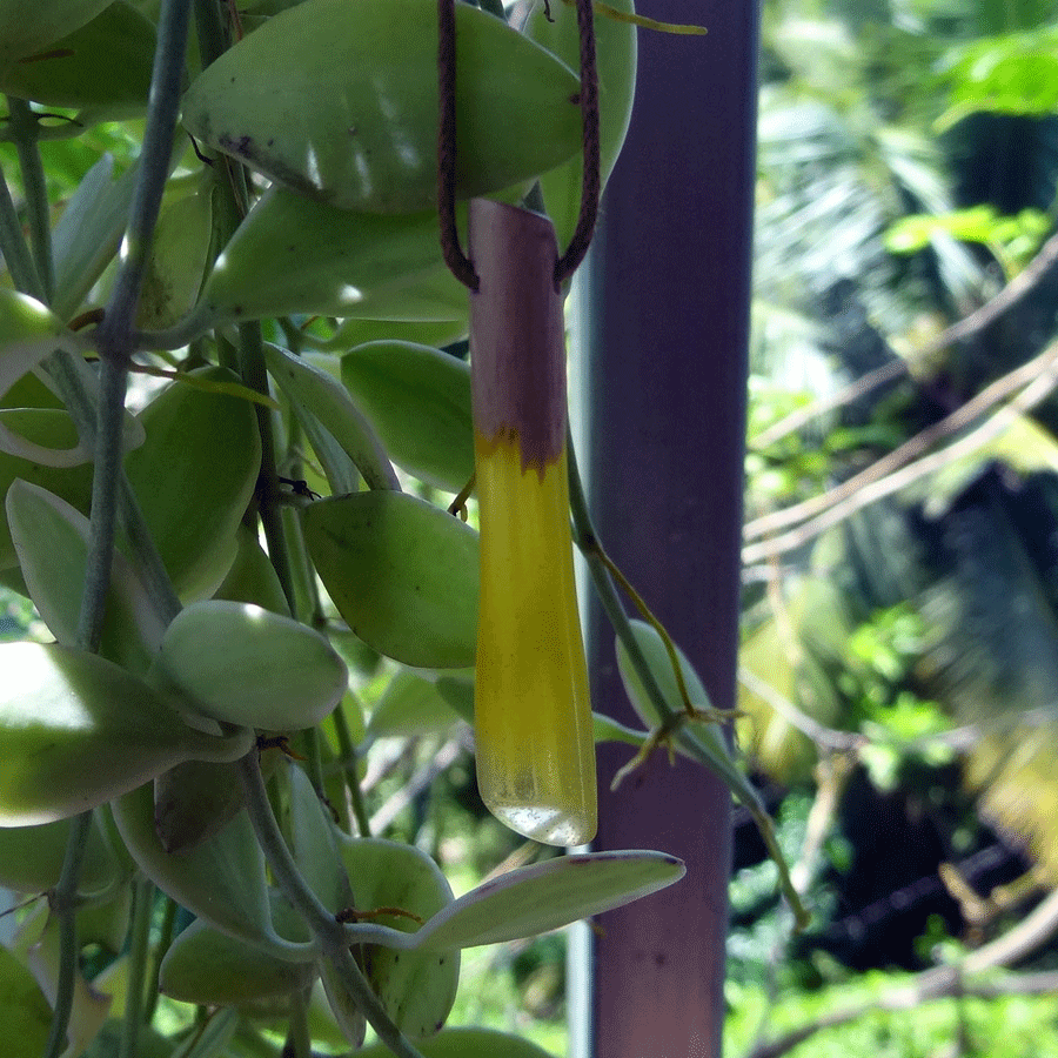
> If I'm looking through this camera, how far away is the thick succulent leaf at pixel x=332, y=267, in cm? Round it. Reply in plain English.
The z-distance from the camera to the thick succulent leaf at pixel x=332, y=267 is 17 centimetres.
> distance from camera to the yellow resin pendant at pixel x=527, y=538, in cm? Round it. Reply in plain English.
From the viewpoint of this photo, the yellow resin pendant at pixel x=527, y=538 is 17 centimetres away.
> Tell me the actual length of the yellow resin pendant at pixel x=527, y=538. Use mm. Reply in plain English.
The real-world length of the yellow resin pendant at pixel x=527, y=538 comes to approximately 65 millimetres.
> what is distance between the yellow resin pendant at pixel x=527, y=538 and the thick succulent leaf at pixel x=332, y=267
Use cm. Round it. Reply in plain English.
Measured point to point, the yellow resin pendant at pixel x=527, y=538 and the thick succulent leaf at pixel x=332, y=267 are 4 centimetres apart.
